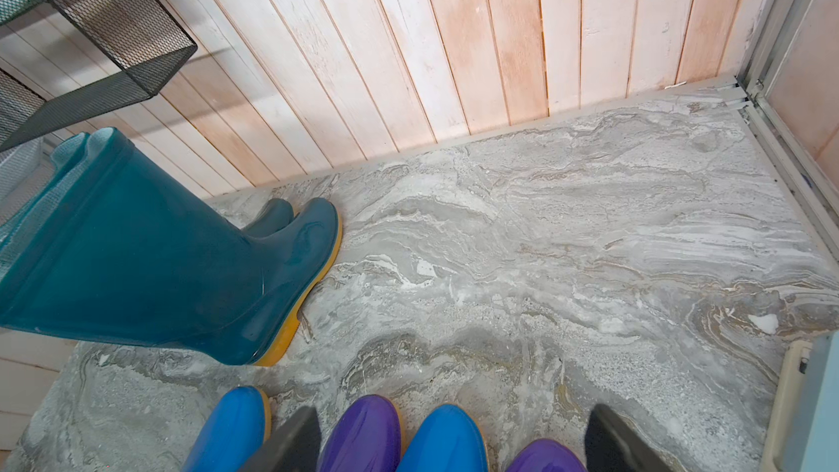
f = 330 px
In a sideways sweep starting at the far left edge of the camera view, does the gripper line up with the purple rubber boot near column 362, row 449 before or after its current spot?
Before
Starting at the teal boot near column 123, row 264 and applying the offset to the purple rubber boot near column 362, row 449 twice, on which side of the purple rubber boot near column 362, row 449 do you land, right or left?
Right
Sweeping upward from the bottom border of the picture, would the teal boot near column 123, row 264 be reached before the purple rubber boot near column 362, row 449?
No
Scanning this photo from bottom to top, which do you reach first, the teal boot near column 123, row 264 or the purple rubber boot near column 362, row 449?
The purple rubber boot
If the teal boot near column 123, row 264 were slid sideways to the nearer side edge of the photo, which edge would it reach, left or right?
Left
